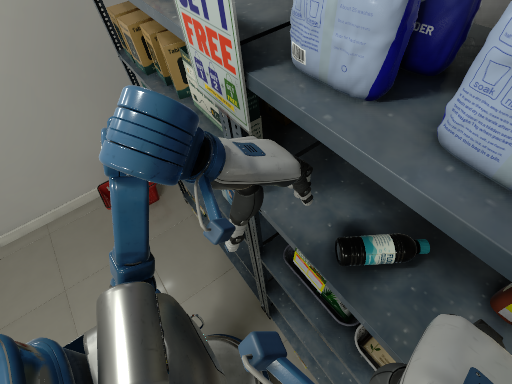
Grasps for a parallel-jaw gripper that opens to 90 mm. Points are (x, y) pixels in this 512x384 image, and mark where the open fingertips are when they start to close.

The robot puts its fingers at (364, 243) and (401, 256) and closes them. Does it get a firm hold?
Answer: No

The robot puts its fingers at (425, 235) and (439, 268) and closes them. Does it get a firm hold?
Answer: No

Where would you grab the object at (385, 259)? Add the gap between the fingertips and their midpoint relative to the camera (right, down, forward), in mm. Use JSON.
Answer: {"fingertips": [[377, 234], [388, 266]], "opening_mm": 81, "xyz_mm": [290, 133, 652]}

